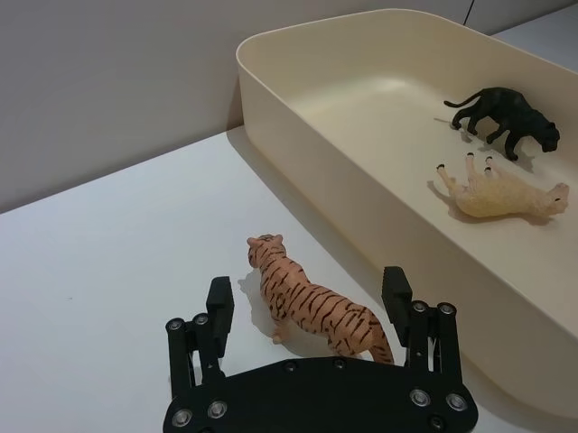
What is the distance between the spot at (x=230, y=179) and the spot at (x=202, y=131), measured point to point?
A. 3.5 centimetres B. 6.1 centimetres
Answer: B. 6.1 centimetres
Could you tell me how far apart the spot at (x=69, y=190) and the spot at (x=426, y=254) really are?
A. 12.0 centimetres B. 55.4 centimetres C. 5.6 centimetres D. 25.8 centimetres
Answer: D. 25.8 centimetres
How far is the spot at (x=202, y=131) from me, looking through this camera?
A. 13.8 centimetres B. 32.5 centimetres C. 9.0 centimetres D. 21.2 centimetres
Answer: B. 32.5 centimetres
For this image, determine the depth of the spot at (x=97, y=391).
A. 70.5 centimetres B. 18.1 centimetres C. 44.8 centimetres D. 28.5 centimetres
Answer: B. 18.1 centimetres
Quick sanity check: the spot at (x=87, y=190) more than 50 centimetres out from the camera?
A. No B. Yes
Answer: A. No
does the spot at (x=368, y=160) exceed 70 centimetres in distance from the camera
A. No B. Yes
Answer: A. No
